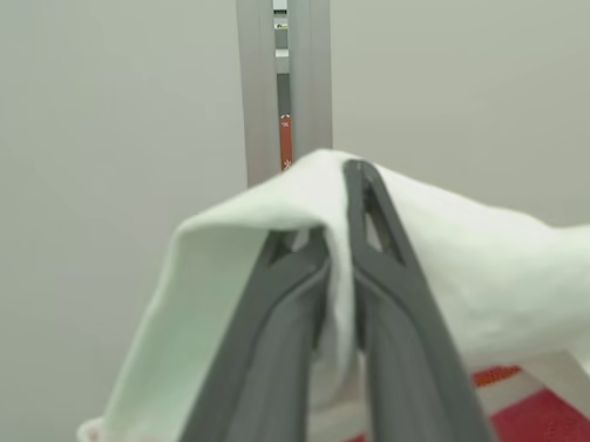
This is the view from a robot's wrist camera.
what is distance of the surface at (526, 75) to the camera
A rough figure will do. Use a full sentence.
From the look of it, the surface at (526, 75) is 57 centimetres from the camera.
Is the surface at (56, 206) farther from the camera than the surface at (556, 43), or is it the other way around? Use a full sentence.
Of the surface at (56, 206) and the surface at (556, 43), the one sitting further away is the surface at (556, 43).
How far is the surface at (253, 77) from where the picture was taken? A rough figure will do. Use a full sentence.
Measured from the camera, the surface at (253, 77) is 50 centimetres away.
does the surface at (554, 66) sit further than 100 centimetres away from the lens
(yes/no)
no
